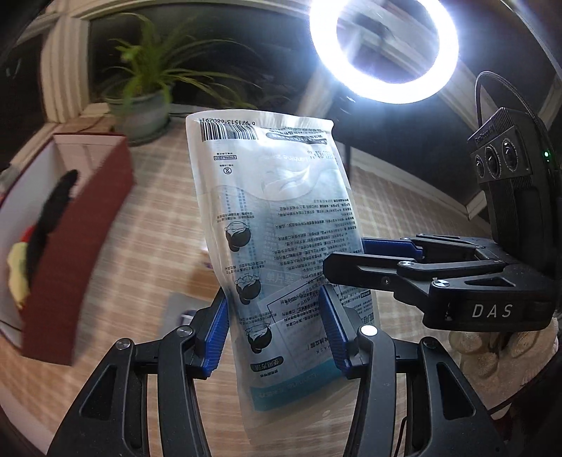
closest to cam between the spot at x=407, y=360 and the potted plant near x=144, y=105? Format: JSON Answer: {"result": "spot at x=407, y=360"}
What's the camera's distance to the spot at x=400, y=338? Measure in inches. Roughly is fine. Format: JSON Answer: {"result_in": 11}
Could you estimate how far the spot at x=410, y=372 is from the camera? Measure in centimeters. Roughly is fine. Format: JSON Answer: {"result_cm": 6}
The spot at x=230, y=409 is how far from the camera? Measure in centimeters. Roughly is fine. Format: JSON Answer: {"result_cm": 18}
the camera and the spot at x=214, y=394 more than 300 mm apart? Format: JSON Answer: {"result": false}
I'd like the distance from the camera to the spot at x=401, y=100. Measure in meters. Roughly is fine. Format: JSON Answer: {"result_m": 0.28}
